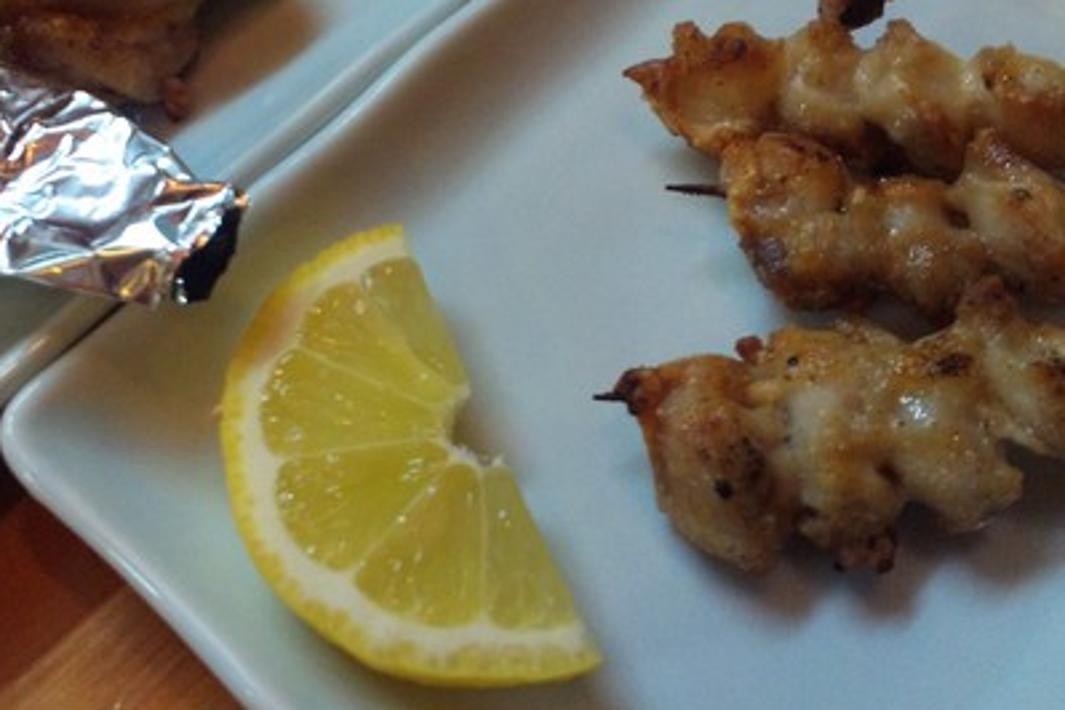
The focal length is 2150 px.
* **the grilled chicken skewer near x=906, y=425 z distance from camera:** 28.0 cm
